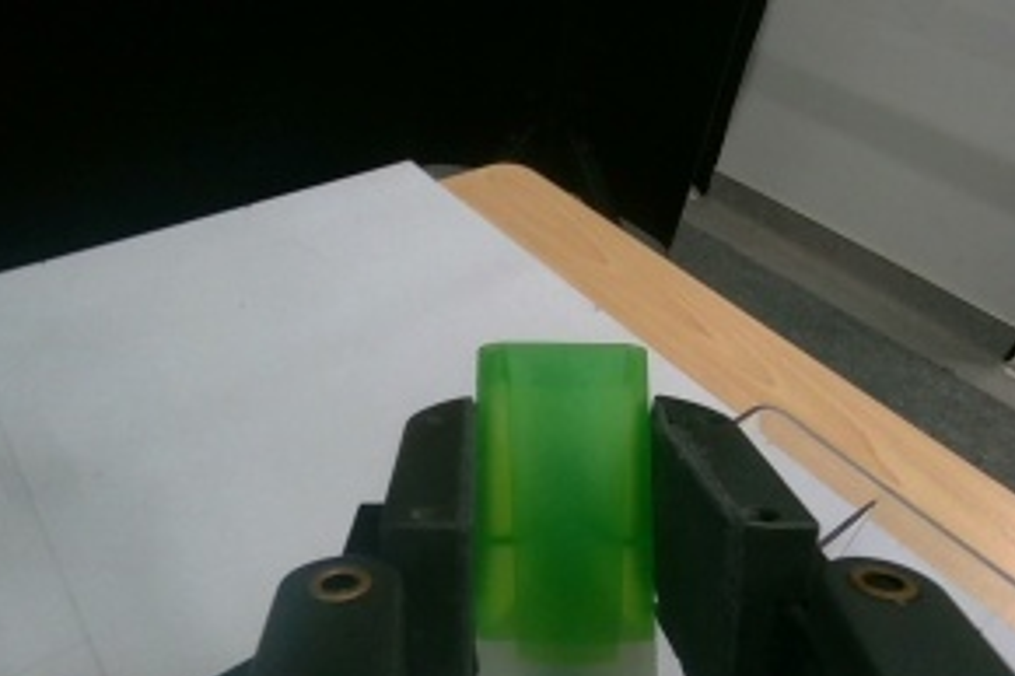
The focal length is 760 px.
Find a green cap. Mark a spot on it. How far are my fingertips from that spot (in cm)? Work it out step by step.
Where the fingertips would meet: pixel (555, 464), depth: about 11.2 cm
Green cap: pixel (561, 394), depth: about 8.8 cm
Forward = object depth - fingertip depth = 8.8 - 11.2 = -2.4 cm
Right of the fingertips: about -0.1 cm
Down from the fingertips: about -0.9 cm
Total distance = sqrt(forward^2 + right^2 + down^2) = sqrt((-2.4)^2 + (-0.1)^2 + (-0.9)^2) = 2.6 cm
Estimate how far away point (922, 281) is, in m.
1.56
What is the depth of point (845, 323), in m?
1.53
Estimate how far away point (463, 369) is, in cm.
39.2
